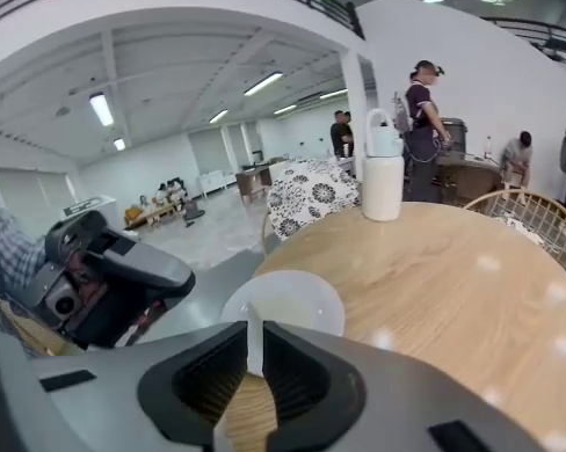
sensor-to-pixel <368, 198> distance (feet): 1.2
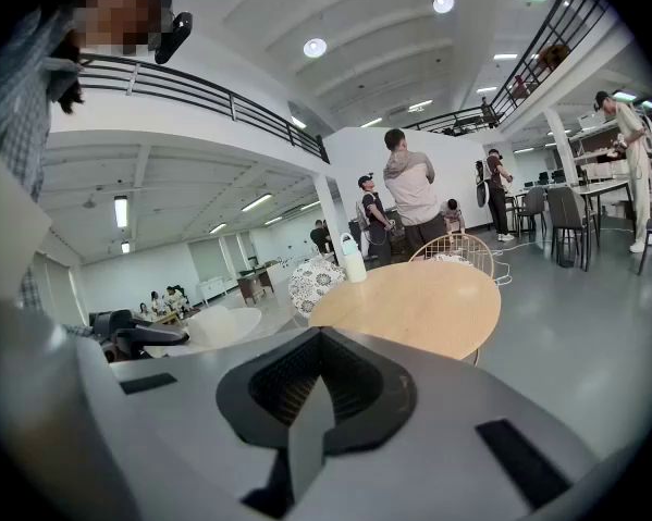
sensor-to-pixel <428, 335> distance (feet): 1.0
